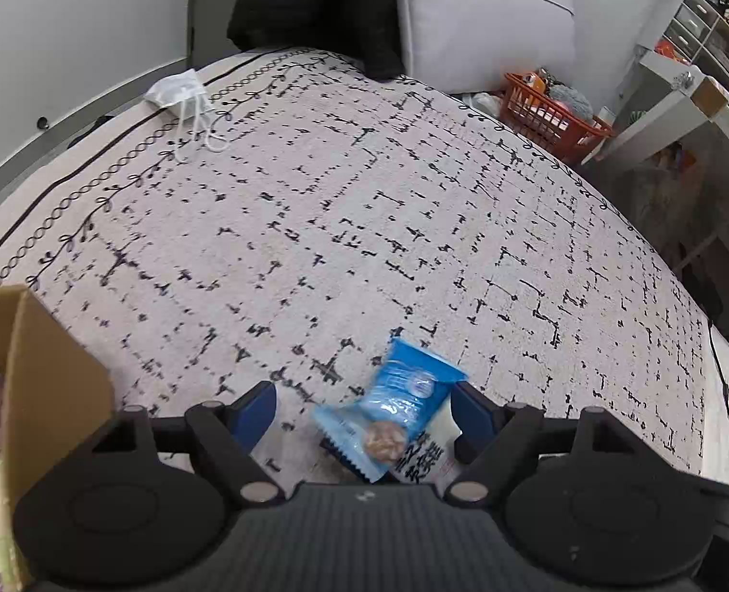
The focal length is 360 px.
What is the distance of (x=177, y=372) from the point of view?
6.67 inches

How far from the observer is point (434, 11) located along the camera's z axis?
0.303 metres

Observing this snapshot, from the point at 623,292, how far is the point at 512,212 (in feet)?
0.445

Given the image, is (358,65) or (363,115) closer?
(363,115)

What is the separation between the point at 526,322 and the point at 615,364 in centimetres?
9.3

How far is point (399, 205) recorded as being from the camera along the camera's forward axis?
25.9cm

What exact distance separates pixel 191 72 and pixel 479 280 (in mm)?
328

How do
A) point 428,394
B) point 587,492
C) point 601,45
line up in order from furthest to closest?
point 601,45, point 428,394, point 587,492

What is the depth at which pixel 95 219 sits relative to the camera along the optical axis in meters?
0.202

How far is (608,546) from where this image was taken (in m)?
0.037

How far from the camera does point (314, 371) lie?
18.7 cm

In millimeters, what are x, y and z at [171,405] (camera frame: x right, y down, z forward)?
(-101, 57, 160)

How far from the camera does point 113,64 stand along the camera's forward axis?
80.0 centimetres

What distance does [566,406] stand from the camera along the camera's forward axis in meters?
0.201

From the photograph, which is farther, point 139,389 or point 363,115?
point 363,115

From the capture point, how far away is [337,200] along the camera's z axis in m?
0.251

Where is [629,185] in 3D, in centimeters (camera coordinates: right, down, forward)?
(55.1, -23.3, 56.8)

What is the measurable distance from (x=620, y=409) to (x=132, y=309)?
34.1cm

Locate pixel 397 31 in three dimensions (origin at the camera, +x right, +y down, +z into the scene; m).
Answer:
(0.038, -0.304, 0.326)

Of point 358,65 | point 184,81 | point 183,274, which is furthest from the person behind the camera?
point 358,65

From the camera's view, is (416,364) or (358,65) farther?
(358,65)

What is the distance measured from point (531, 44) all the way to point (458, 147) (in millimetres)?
269

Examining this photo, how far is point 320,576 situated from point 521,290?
244mm
